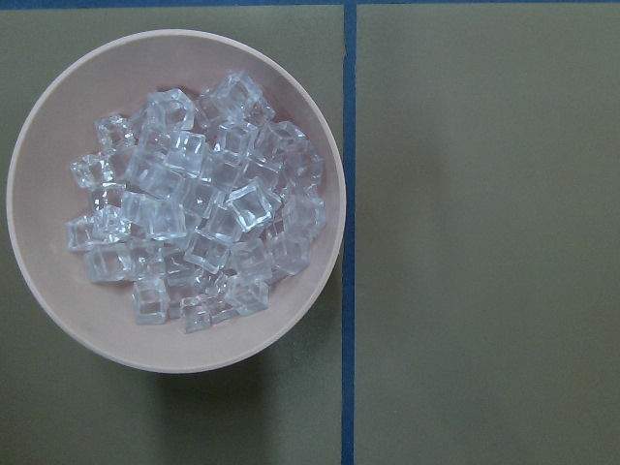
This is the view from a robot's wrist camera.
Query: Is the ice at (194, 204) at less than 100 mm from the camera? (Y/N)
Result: N.
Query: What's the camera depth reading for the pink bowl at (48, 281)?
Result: About 279 mm.
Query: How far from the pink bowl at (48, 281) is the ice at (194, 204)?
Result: About 101 mm.
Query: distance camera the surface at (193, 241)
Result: About 307 mm.
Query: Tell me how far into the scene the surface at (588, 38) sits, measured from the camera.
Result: About 347 mm.
